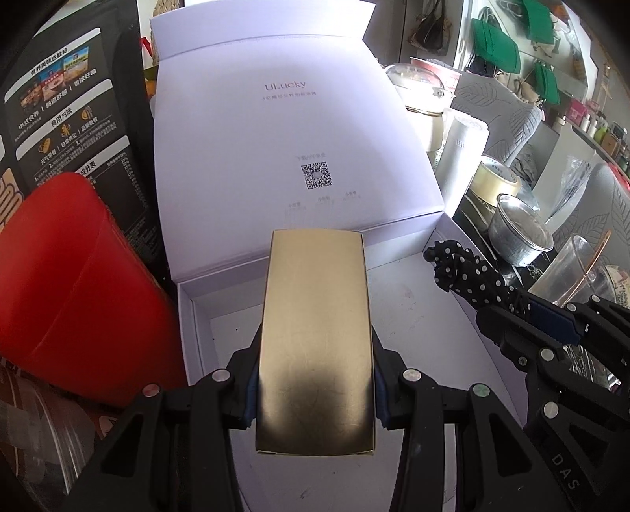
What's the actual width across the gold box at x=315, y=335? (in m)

0.044m

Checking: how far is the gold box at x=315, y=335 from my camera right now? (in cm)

9.2cm

